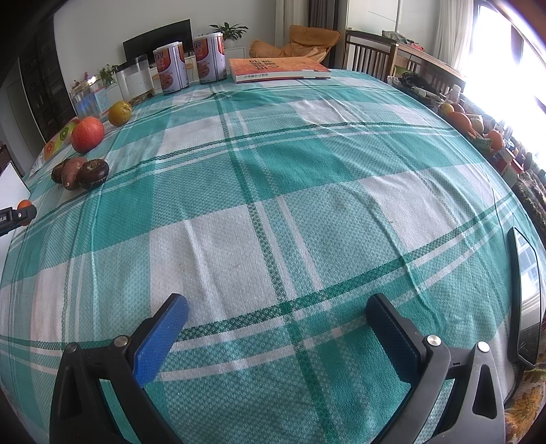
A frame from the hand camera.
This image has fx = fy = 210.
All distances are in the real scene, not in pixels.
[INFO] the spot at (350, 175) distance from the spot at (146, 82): 0.480 metres
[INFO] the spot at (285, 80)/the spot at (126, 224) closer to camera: the spot at (126, 224)
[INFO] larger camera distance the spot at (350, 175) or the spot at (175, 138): the spot at (175, 138)
